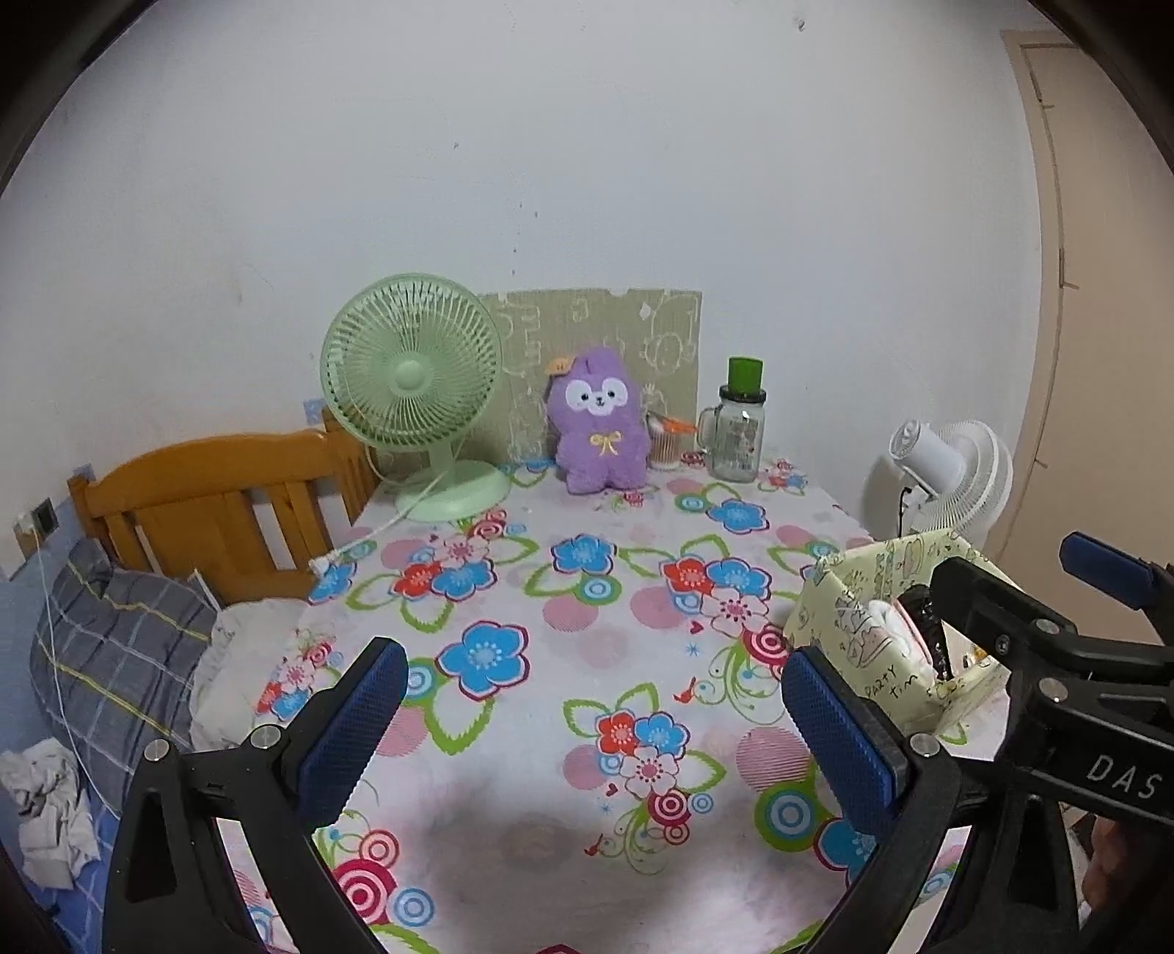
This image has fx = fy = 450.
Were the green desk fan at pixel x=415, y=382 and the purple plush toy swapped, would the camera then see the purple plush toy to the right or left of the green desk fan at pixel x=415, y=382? left
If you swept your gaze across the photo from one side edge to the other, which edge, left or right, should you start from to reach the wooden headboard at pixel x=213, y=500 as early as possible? left
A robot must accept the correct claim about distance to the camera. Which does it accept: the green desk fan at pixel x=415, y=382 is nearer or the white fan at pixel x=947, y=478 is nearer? the green desk fan is nearer
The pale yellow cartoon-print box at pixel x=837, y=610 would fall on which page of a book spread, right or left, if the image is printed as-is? right
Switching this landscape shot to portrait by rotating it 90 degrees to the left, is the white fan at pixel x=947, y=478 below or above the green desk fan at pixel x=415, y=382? above
